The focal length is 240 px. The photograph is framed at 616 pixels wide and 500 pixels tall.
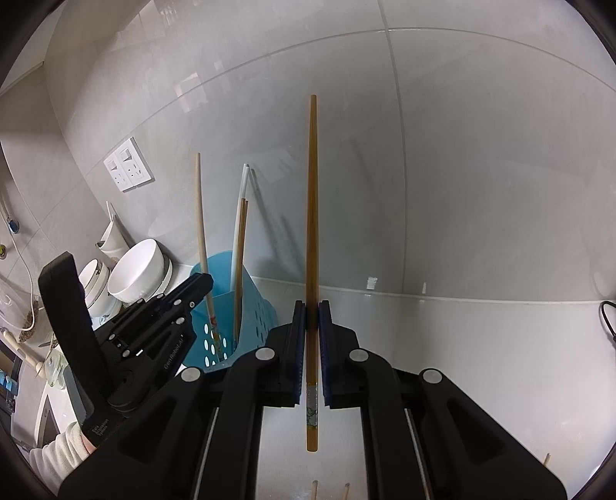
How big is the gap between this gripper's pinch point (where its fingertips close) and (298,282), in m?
0.28

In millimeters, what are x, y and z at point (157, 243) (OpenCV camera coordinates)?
(-401, -18, 511)

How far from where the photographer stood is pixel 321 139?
0.21 metres

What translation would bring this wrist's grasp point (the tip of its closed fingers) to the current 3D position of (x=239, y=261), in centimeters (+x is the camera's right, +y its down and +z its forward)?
(-8.0, -2.5, 11.4)

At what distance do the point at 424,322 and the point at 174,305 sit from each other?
12.19 inches

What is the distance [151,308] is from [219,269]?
0.15m

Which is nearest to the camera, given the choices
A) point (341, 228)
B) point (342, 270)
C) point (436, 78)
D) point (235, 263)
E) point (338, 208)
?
point (436, 78)

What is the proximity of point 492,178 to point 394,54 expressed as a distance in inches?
5.61

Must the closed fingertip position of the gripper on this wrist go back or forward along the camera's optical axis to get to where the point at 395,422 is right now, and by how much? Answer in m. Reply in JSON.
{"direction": "back", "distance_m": 0.082}

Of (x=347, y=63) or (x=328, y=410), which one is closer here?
(x=347, y=63)

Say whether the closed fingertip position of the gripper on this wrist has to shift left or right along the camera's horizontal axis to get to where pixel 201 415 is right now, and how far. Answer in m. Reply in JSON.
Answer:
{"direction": "left", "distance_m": 0.036}

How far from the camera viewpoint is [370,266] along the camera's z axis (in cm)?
32.0

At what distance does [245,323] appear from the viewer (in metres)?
0.23

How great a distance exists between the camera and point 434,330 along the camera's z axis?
0.29 m

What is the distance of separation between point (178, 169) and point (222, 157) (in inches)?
3.81

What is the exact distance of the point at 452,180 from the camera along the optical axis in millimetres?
192

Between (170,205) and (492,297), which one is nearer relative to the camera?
(492,297)

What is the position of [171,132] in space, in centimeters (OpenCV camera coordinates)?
(-19.3, -15.9, 24.9)

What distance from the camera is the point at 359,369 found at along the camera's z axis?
71 millimetres

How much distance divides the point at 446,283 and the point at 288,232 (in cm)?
23.2

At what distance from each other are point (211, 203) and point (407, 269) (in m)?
0.30

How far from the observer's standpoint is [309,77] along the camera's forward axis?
165 mm

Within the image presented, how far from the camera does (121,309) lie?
46.2cm

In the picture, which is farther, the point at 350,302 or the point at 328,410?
the point at 350,302

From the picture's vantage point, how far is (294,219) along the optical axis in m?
0.30

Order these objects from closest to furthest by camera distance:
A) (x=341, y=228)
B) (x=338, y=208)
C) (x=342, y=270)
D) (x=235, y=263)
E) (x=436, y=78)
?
(x=436, y=78)
(x=235, y=263)
(x=338, y=208)
(x=341, y=228)
(x=342, y=270)

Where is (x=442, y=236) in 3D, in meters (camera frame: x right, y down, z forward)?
(0.146, -0.016, 0.242)
